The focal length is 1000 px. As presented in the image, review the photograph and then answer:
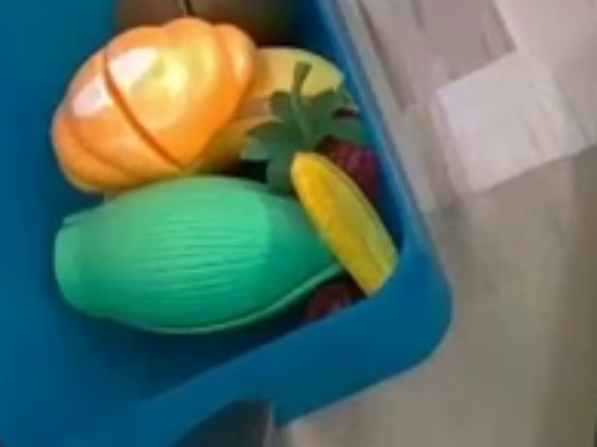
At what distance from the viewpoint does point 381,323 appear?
0.831 ft

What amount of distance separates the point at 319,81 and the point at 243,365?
0.10 m

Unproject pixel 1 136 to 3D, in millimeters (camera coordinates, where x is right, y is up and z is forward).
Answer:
(-98, 29, 339)

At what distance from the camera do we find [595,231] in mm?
290

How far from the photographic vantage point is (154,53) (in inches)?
11.86

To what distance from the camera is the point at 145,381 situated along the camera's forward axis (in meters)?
0.33

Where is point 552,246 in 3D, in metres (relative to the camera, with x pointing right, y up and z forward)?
(0.077, -0.007, 0.294)

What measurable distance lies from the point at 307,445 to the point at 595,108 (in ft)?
0.45

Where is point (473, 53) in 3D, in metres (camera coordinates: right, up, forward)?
(0.059, 0.056, 0.332)

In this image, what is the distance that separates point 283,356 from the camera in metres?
0.25

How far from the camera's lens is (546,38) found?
1.060 feet

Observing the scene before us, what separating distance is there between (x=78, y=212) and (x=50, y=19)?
8.6 cm

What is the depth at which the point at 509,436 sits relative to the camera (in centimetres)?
27.8

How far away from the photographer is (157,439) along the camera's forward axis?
0.28 meters

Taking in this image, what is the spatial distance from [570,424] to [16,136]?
0.675 feet

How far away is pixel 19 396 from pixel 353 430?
9.7cm

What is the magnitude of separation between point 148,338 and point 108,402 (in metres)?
0.03

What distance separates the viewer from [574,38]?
0.32 meters
